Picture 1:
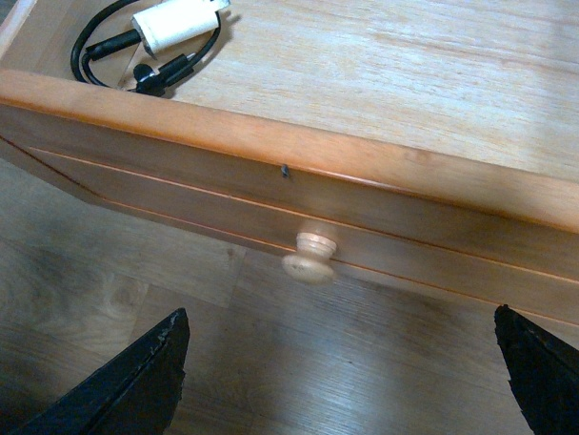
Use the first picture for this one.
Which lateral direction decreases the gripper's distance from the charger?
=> left
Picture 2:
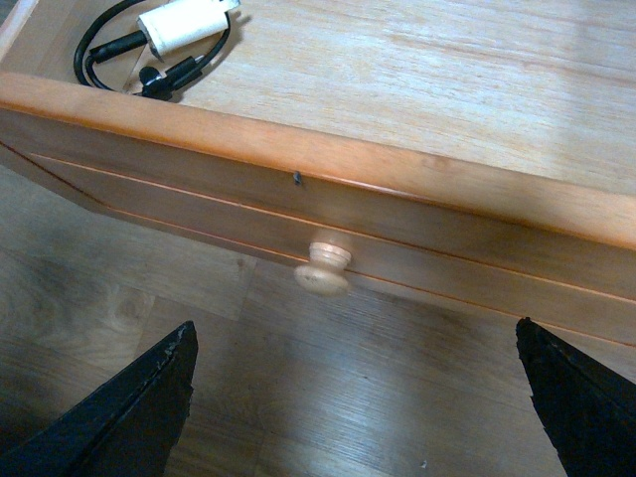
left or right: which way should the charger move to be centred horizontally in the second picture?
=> right
